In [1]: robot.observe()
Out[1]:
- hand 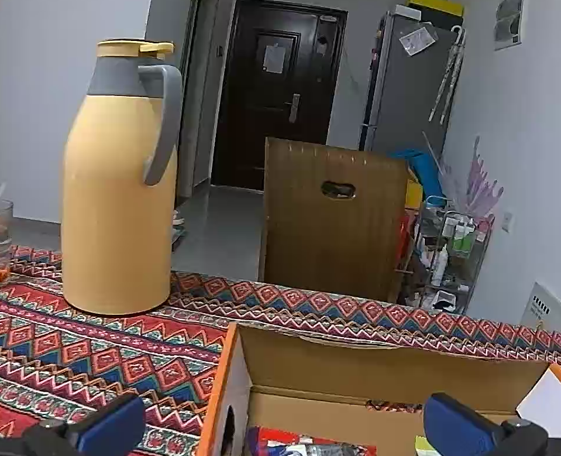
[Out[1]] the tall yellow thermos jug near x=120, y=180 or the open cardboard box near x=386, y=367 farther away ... The tall yellow thermos jug.
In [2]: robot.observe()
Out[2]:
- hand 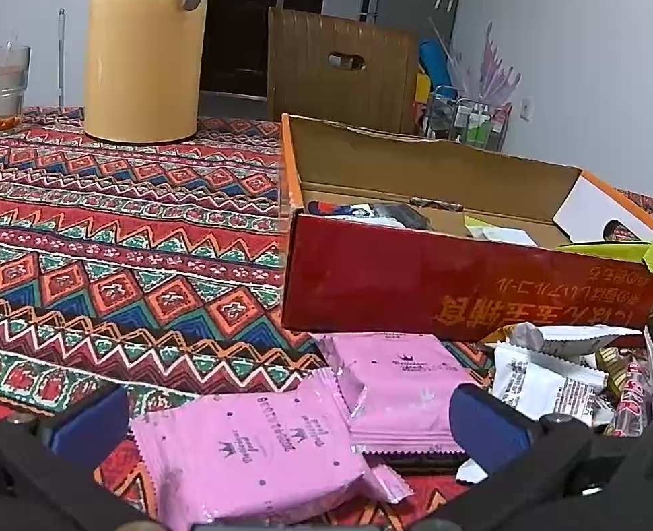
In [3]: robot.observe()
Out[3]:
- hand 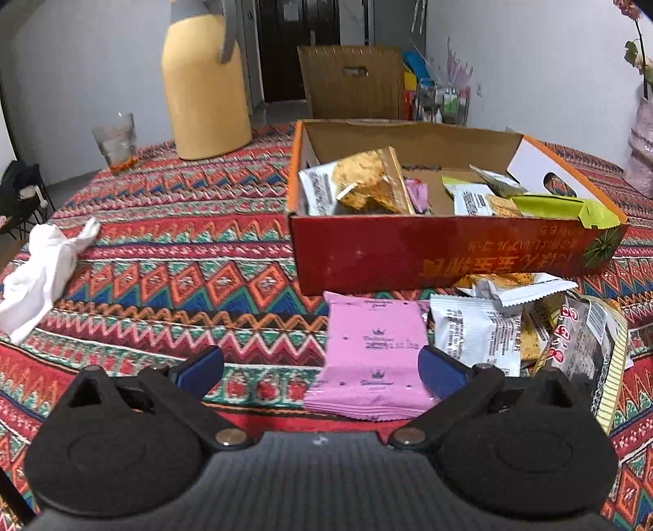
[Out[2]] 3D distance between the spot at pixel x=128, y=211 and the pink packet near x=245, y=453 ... 26.7 cm.
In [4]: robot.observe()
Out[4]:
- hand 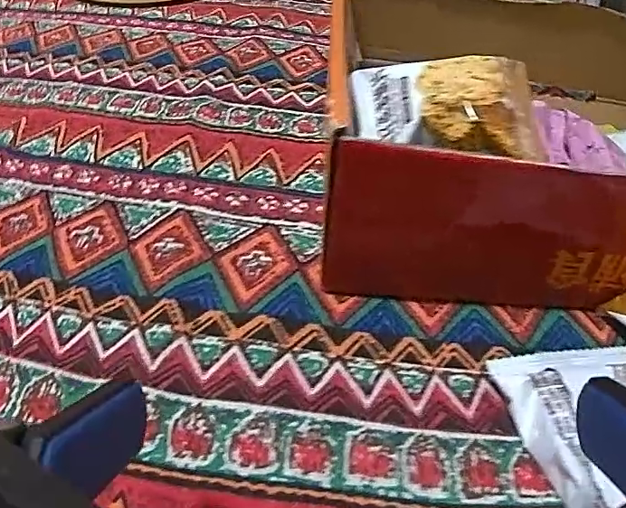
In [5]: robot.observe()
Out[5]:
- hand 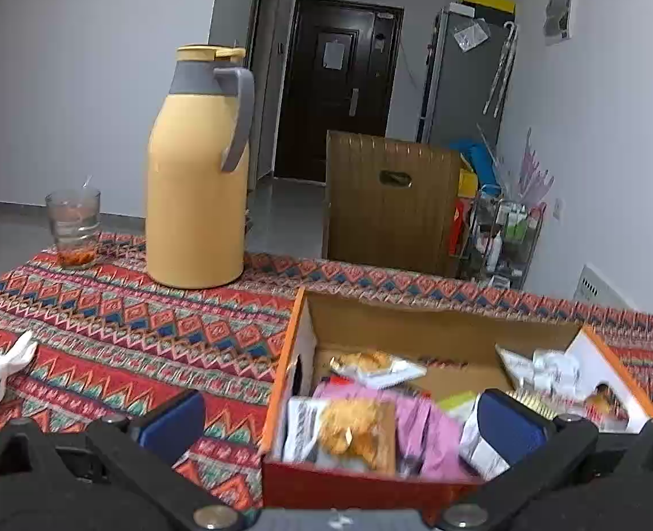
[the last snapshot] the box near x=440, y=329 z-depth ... 44.0 cm.
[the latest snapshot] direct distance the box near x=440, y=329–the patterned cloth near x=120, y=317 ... 36.2 cm.
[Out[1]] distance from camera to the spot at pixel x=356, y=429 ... 35.2 cm.
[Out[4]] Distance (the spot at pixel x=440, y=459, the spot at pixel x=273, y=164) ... 18.1 cm.
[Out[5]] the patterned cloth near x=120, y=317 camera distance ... 45.6 cm.
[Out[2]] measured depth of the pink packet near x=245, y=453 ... 17.0 cm.
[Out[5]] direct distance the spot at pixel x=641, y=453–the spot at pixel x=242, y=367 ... 38.0 cm.
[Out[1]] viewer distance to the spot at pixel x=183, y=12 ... 297.6 cm.
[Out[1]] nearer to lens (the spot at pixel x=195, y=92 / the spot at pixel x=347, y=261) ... The spot at pixel x=347, y=261.
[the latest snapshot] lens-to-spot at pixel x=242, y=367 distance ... 41.0 cm.
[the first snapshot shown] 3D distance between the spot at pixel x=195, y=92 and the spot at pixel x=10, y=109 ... 173.7 cm.
